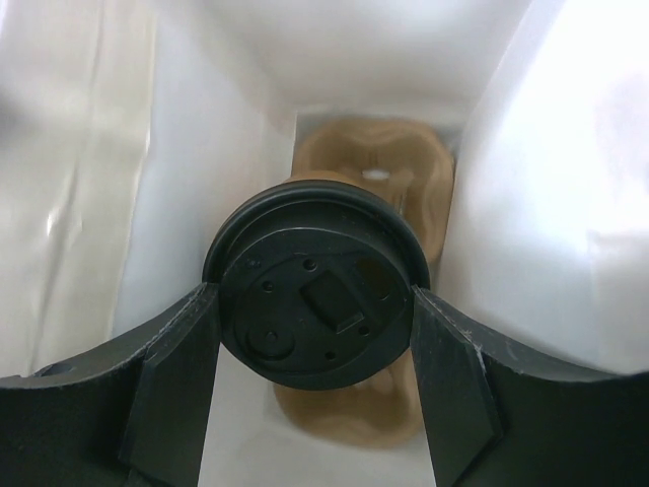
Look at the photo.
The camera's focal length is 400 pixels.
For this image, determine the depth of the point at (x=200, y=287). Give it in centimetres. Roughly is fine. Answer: 14 centimeters.
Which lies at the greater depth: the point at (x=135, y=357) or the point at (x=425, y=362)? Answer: The point at (x=425, y=362).
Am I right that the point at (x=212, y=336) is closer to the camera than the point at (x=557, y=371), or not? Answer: No.
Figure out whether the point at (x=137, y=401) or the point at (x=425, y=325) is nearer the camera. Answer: The point at (x=137, y=401).
